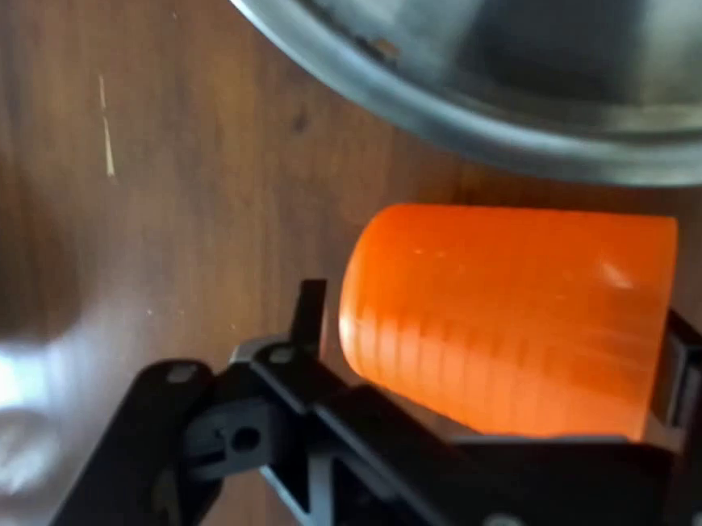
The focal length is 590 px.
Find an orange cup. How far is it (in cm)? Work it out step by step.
Position in the image: (509, 293)
Opposite edges: (339, 313), (696, 332)
Apparent size = √((696 - 339)² + (332 - 313)²) = 358 px
Physical size ≈ 9.4 cm
Distance from the camera = focal length × physical size / apparent size = 590 × 9.4 / 358 = 15.5 cm
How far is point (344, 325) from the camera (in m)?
0.18
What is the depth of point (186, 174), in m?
0.24
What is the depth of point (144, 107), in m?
0.24
